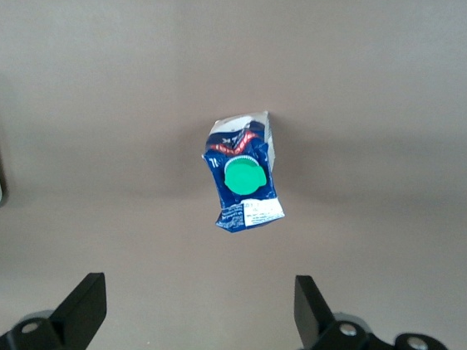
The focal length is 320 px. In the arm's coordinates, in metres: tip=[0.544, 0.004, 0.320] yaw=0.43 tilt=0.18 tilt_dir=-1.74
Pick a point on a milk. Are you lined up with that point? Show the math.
Milk: at (243, 184)
Where the gripper would land: (224, 200)
Offset right in the picture ≈ 0.017 m
Offset up in the picture ≈ 0.015 m
Picture right, in the arm's axes = (cos(yaw), sin(yaw)) = (cos(0.43), sin(0.43)) = (0.909, 0.417)
Picture up, in the arm's axes = (-sin(yaw), cos(yaw)) = (-0.417, 0.909)
Move = offset right * picture right + offset up * picture up = 0.017 * (0.909, 0.417) + 0.015 * (-0.417, 0.909) = (0.009, 0.021) m
New position = tip + move = (0.544, 0.004) + (0.009, 0.021) = (0.553, 0.025) m
Length of the move = sqrt(0.009^2 + 0.021^2) = 0.023 m
Lined up (within 0.02 m)? 0.023 >= 0.02, so no
